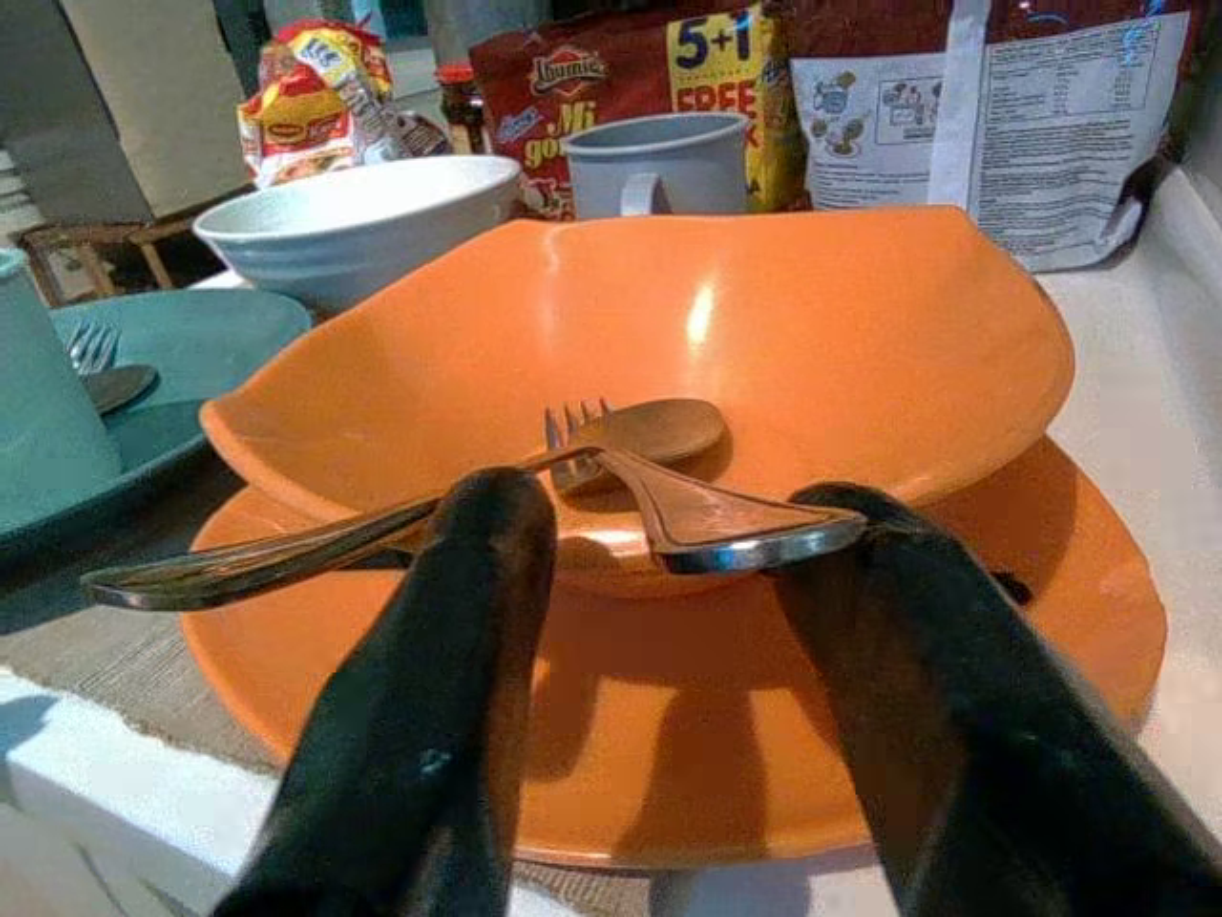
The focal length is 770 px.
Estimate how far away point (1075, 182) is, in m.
0.31
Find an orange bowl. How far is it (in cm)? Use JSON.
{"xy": [875, 348], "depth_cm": 20.2}
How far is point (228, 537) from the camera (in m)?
0.21
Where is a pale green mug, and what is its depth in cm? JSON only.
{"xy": [58, 449], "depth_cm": 23.8}
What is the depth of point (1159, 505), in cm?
18.6
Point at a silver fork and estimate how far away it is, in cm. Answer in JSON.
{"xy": [96, 342], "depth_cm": 35.5}
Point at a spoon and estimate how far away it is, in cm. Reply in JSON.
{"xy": [669, 430], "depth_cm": 21.8}
